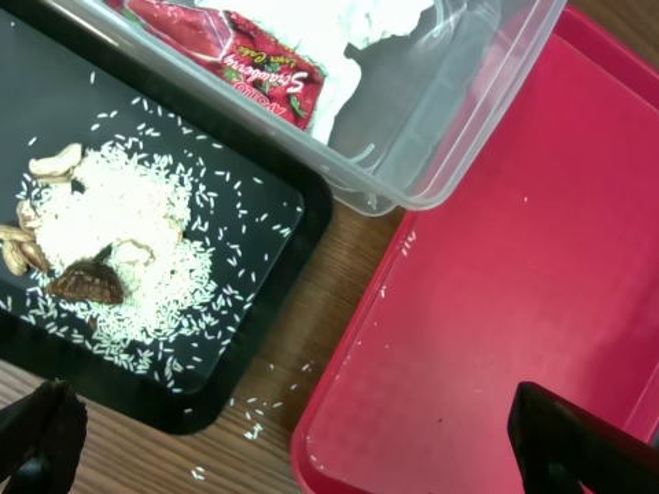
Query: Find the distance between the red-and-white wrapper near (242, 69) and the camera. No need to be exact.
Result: Roughly 0.27 metres.
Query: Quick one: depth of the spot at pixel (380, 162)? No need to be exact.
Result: Roughly 0.32 metres.
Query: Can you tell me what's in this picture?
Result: A black tray with a pile of white rice-like grains and some brown pieces sits on a wooden surface beside a red tray and a clear plastic container holding a red wrapper and crumpled white material, with dark gripper fingers at the lower edges.
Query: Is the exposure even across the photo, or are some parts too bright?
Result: Some parts are too bright, with the middle of the pale grain pile and the white crumpled material looking washed out.
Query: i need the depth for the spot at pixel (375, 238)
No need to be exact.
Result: Roughly 0.33 metres.
